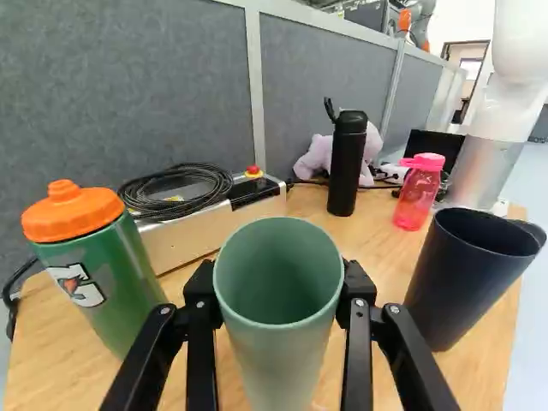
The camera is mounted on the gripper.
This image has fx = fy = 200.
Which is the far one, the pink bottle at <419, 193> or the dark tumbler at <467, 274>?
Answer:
The pink bottle sits farther back.
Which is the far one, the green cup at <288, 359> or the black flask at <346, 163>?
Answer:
The black flask sits farther back.
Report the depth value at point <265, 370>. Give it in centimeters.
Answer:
Close to 11.9 centimeters.
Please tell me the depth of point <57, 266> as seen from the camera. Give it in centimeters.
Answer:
I'd say 15.7 centimeters.
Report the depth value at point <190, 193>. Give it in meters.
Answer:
I'd estimate 0.403 meters.
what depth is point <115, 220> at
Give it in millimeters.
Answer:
It's about 175 millimeters away.
